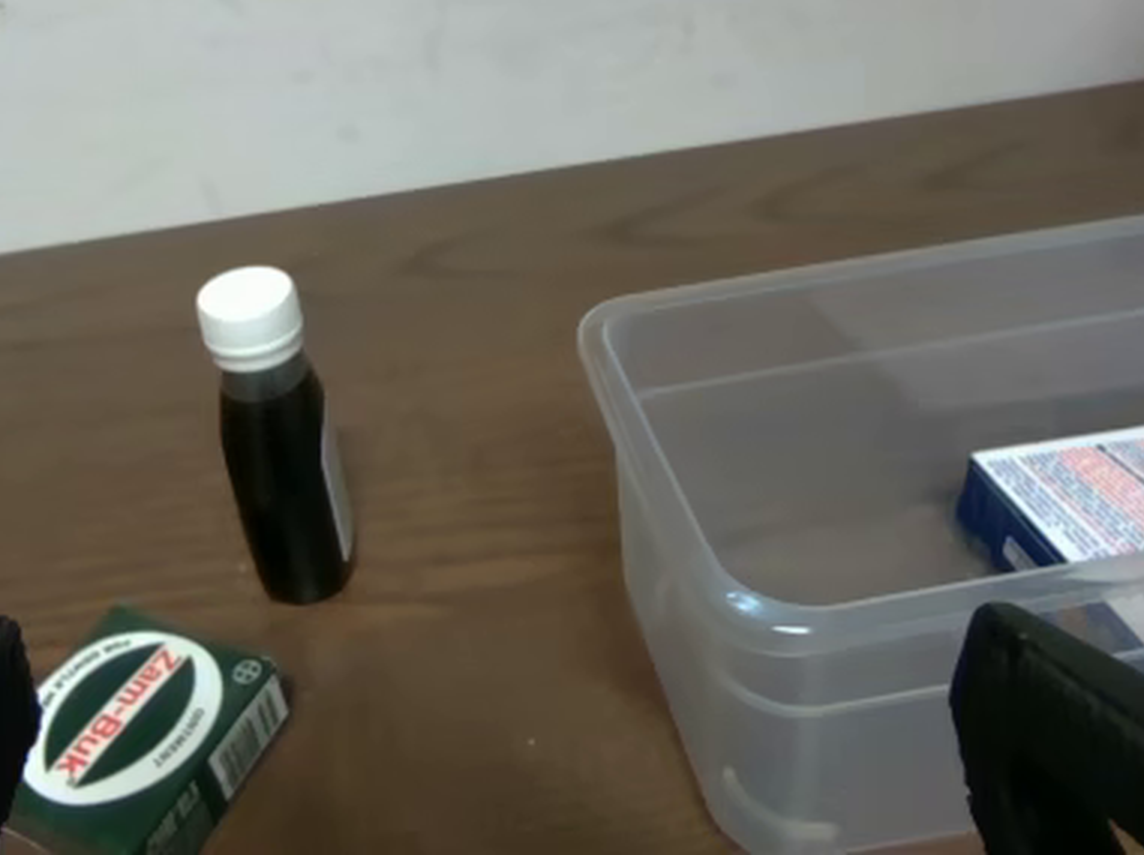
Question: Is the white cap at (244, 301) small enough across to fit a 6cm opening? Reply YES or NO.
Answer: YES

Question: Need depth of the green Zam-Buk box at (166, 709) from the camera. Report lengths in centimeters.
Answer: About 27.9cm

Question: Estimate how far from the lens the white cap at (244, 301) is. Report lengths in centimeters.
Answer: About 29.8cm

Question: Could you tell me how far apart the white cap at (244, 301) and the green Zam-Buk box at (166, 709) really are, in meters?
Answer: About 0.121m

